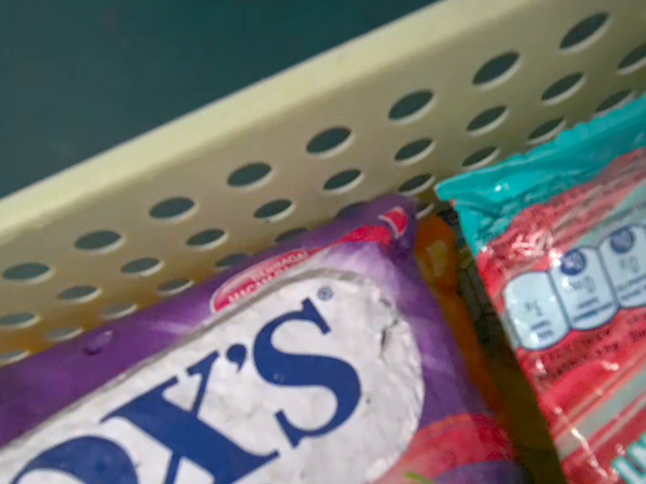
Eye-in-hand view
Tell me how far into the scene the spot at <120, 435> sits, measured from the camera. About 8.3 cm.
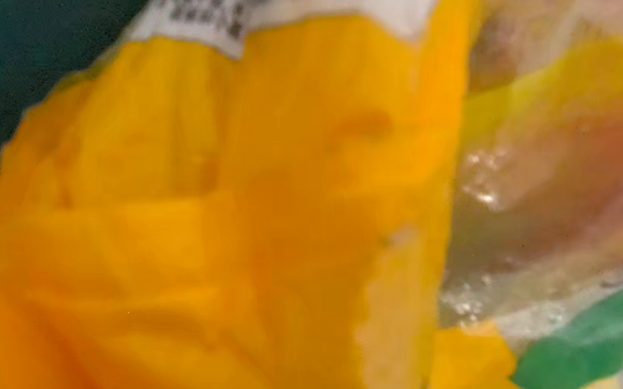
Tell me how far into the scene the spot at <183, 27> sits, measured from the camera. About 6.4 cm.
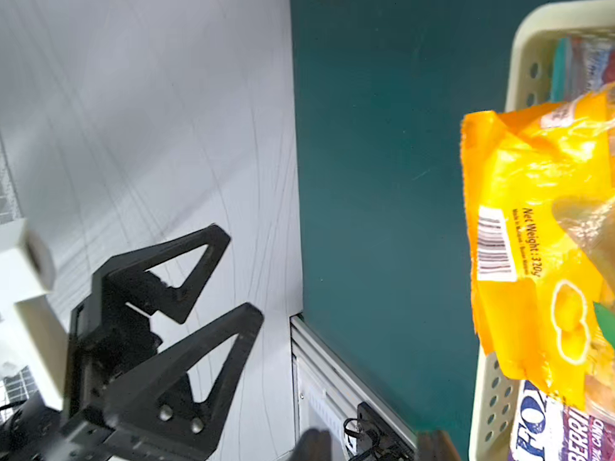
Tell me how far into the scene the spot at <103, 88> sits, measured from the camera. About 52.3 cm.
